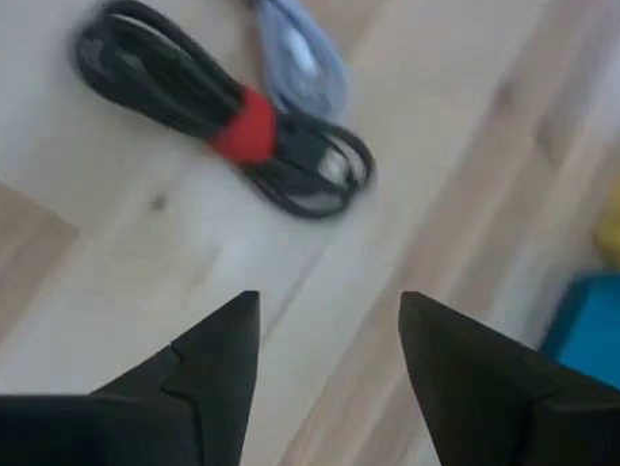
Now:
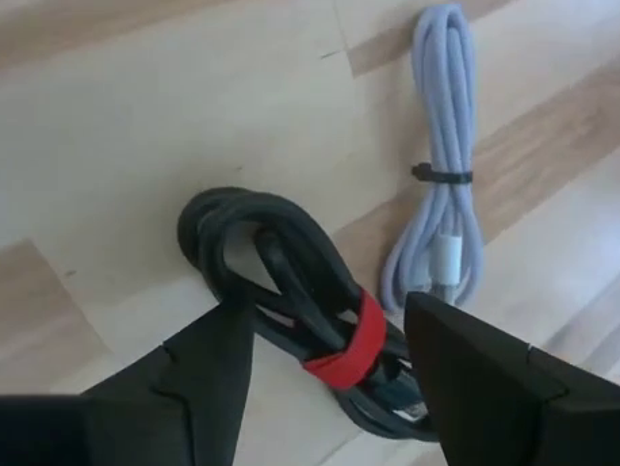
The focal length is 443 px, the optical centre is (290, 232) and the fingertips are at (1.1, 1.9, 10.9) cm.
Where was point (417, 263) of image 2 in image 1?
[283, 69]
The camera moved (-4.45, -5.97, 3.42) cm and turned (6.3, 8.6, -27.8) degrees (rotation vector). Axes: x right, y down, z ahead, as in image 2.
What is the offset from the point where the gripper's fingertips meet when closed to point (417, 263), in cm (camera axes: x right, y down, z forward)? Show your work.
Same point in image 1: (283, 69)
Lens distortion: small
Corrected for the turn = (283, 69) rotated by (-6.3, -8.6, 27.8) degrees = (283, 120)
Shift in y = 120 - 263 = -143 px
Pixels from centre = 120 - 232 = -112 px
Depth = (focal length * move down - pixels from centre * move ahead) / shift = (443 * (-5.97) - (-112) * 3.42) / (-143) = (-2644.71 - (-383.04)) / (-143) = -2261.67 / (-143) = 15.8 cm
Right of the camera = (x - centre x) * depth / focal length = (417 - 290) * 15.8 / 443 = 4.5 cm
Down from the camera = (y - centre y) * depth / focal length = (263 - 232) * 15.8 / 443 = 1.1 cm
Offset = (right, down, depth) - fingertips = (4.5, 1.1, 15.8) - (1.1, 1.9, 10.9) = (3.4, -0.8, 4.9) cm
Between the fingers? no
